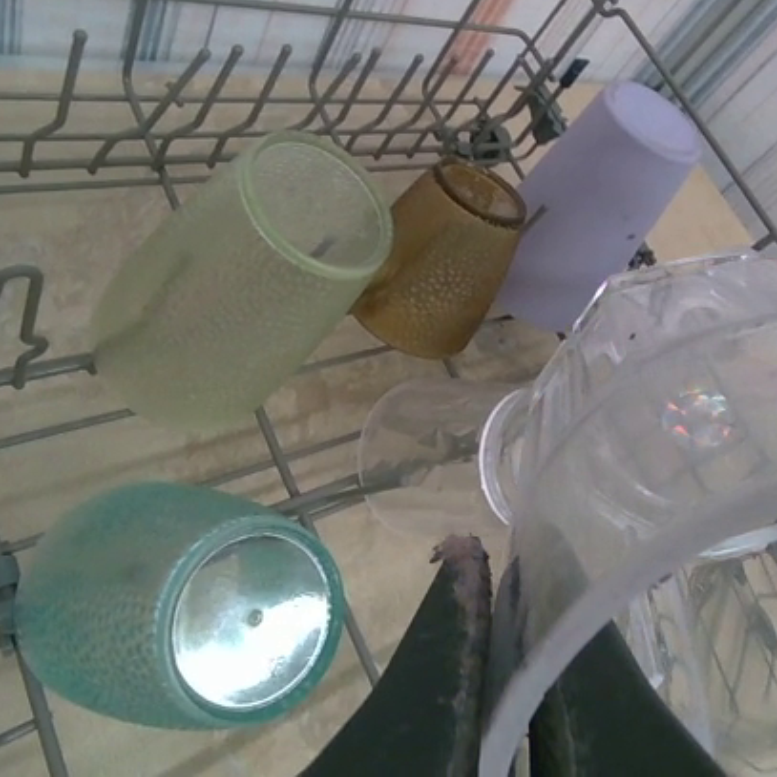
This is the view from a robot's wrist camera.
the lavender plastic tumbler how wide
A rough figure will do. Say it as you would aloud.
Seven centimetres
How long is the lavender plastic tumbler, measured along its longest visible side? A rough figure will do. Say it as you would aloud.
Fourteen centimetres
